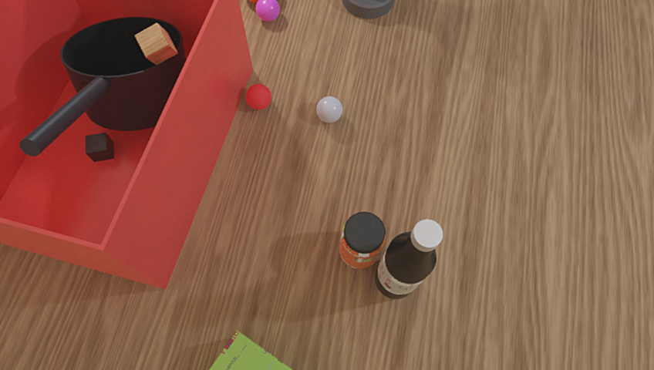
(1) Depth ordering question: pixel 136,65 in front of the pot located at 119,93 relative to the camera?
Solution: No
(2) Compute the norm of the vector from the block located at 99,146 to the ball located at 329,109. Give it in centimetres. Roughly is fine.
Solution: Around 36 cm
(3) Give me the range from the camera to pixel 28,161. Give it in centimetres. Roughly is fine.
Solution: Around 77 cm
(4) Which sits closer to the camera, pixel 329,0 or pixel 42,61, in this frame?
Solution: Pixel 42,61
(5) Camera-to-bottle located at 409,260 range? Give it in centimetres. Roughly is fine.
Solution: Around 54 cm
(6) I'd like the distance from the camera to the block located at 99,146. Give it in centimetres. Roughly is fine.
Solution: Around 74 cm
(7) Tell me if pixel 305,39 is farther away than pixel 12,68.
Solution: Yes
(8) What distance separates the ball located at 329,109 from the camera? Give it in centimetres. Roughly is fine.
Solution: Around 77 cm
